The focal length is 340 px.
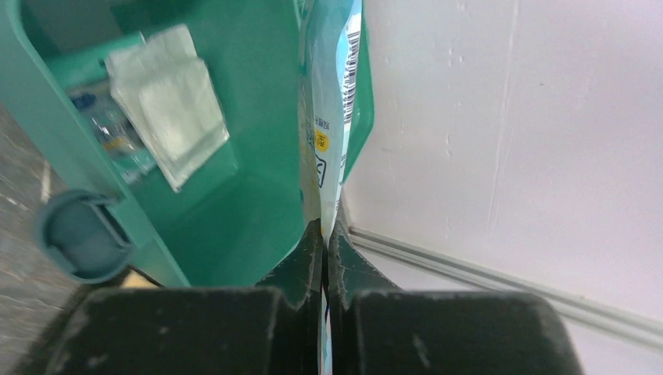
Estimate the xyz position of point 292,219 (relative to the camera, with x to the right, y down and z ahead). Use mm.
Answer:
(-34, 28, 310)

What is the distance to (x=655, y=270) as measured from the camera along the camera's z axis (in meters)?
0.412

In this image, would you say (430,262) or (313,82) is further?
(430,262)

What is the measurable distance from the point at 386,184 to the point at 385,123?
115mm

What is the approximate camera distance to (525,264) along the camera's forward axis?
0.510 m

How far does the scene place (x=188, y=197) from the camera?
1.089ft

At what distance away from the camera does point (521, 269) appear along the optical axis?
52.2cm

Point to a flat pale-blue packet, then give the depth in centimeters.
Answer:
(332,94), 9.8 centimeters

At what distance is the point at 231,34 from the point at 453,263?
0.495 meters

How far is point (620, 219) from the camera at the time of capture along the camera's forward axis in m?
0.393

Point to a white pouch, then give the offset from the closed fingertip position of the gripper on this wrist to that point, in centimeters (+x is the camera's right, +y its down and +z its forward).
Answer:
(168, 101), offset (-12.3, -8.4, 11.1)

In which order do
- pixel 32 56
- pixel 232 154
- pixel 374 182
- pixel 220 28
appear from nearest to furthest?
pixel 32 56
pixel 220 28
pixel 232 154
pixel 374 182

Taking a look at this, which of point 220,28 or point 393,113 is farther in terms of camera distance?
point 393,113

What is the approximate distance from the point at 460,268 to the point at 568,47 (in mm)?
372

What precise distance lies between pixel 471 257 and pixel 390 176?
0.639 ft

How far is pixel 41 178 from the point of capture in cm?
23.2

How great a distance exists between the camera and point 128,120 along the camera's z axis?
0.253 m

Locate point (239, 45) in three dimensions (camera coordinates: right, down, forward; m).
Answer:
(-0.073, -0.116, 0.273)

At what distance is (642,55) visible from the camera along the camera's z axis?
0.961ft
